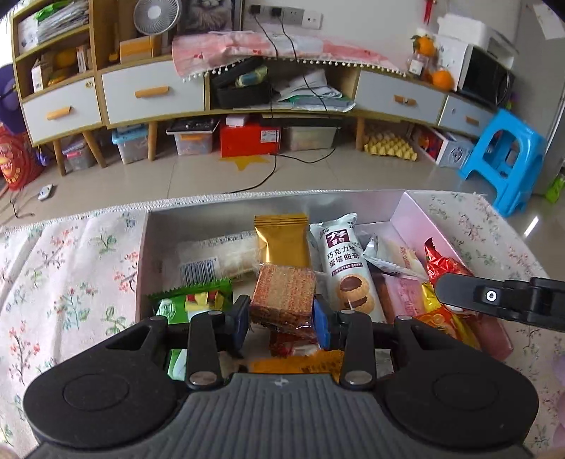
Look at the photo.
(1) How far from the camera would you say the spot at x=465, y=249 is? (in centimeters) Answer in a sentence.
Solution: Looking through the camera, the spot at x=465, y=249 is about 26.6 centimeters away.
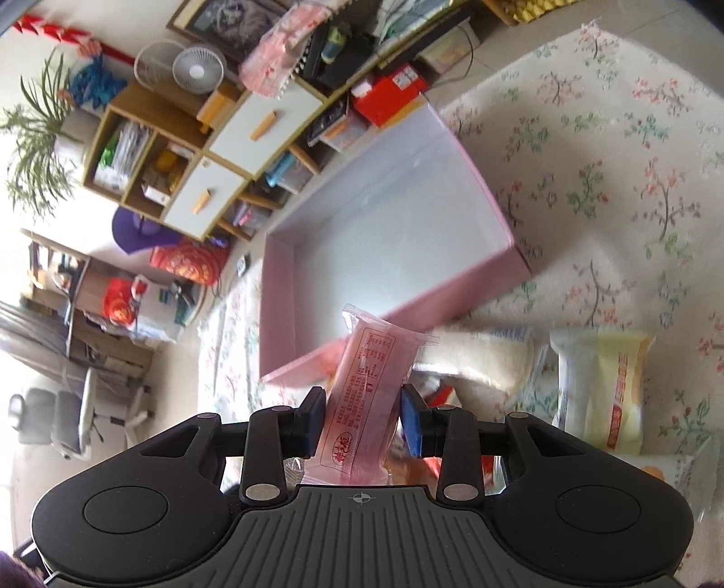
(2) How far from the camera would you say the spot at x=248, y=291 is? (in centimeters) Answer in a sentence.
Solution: Looking through the camera, the spot at x=248, y=291 is about 48.9 centimeters away.
